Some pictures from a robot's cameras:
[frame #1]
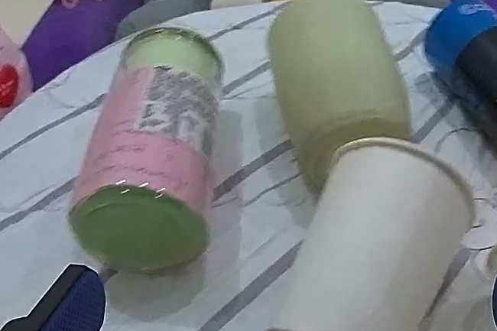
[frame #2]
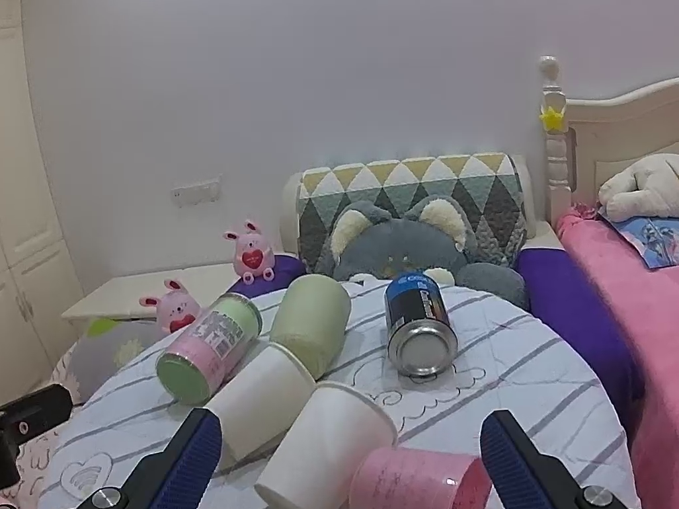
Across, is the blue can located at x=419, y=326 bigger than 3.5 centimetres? Yes.
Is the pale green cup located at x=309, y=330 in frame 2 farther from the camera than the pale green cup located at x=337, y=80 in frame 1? Yes.
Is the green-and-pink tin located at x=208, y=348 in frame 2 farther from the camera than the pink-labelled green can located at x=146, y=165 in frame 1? Yes.
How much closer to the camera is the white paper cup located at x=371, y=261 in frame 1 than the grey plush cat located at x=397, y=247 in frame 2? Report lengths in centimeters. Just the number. 84.9
